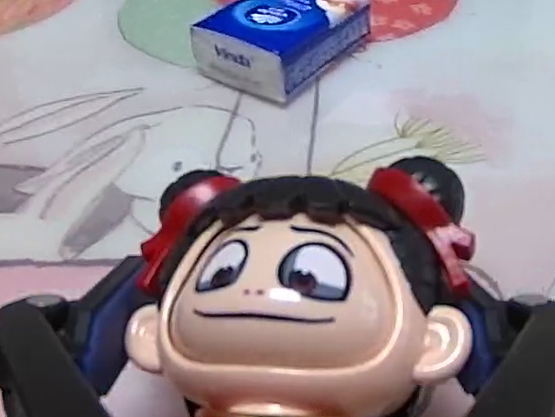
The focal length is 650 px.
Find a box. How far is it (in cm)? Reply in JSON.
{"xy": [267, 44], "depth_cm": 24.6}
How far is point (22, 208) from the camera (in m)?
0.211
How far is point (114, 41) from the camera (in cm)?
30.1
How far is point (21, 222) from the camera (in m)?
0.206
